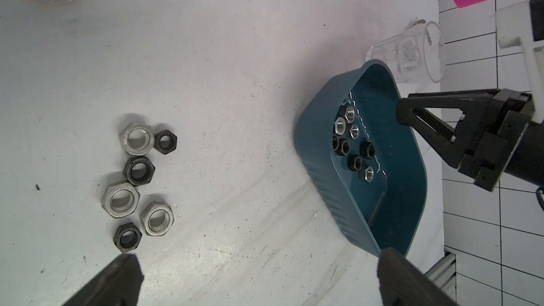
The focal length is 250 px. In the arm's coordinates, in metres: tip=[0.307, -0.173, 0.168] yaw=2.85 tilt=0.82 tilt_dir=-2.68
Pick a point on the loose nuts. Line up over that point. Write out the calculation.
Loose nuts: at (119, 200)
Going straight down, the gripper lands at: (141, 190)
Gap right in the picture ≈ -0.018 m
Gap up in the picture ≈ -0.004 m
Picture right, in the arm's axes = (cos(yaw), sin(yaw)) = (cos(2.85), sin(2.85)) = (-0.958, 0.287)
Picture up, in the arm's axes = (-sin(yaw), cos(yaw)) = (-0.287, -0.958)
Move = gap right × picture right + gap up × picture up = -0.018 × (-0.958, 0.287) + (-0.004) × (-0.287, -0.958) = (0.018, -0.001) m
Goal = tip + move = (0.307, -0.173) + (0.018, -0.001) = (0.325, -0.174) m
Length of the move = √(0.018² + (-0.001)²) = 0.018 m
Already lined up (within 0.02 m)? 0.018 < 0.02, so yes
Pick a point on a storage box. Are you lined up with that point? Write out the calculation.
Storage box: at (315, 157)
Going straight down, the gripper lands at: (141, 190)
Gap right in the picture ≈ 0.171 m
Gap up in the picture ≈ 0.021 m
Picture right, in the arm's axes = (cos(yaw), sin(yaw)) = (cos(2.85), sin(2.85)) = (-0.958, 0.287)
Picture up, in the arm's axes = (-sin(yaw), cos(yaw)) = (-0.287, -0.958)
Move = gap right × picture right + gap up × picture up = 0.171 × (-0.958, 0.287) + 0.021 × (-0.287, -0.958) = (-0.170, 0.029) m
Goal = tip + move = (0.307, -0.173) + (-0.170, 0.029) = (0.137, -0.144) m
Length of the move = √((-0.170)² + 0.029²) = 0.172 m
Lined up (within 0.02 m)? 0.172 ≥ 0.02, so no
